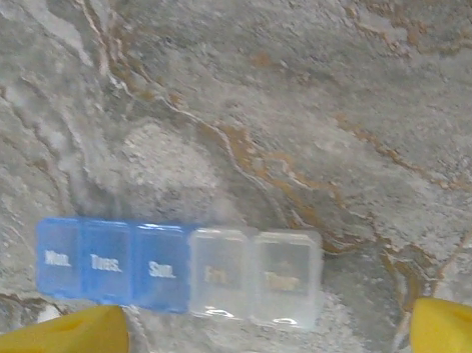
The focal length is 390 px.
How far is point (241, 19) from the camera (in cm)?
18.7
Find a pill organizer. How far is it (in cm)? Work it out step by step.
Location: (218, 272)
Opposite edges: (176, 313), (181, 224)
Size in pixels = √((181 - 176)² + (313 - 224)²) = 89 px
True size ≈ 4.1 cm
Distance = focal length · true size / size in pixels = 390 · 4.1 / 89 = 18.0 cm
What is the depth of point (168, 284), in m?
0.176
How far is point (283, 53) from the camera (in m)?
0.182
